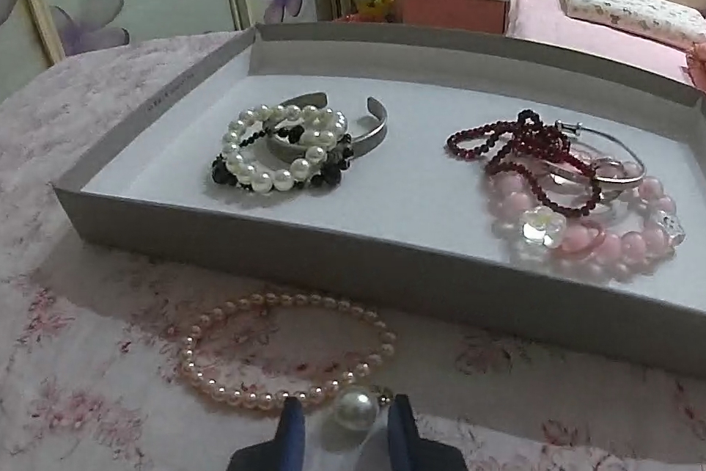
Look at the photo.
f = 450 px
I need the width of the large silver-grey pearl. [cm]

1.3 cm

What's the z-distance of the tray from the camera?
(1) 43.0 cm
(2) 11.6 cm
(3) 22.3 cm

3

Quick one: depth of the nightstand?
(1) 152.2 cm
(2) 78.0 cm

1

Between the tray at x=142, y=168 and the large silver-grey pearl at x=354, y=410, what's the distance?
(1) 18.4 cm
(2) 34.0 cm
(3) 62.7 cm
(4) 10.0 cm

1

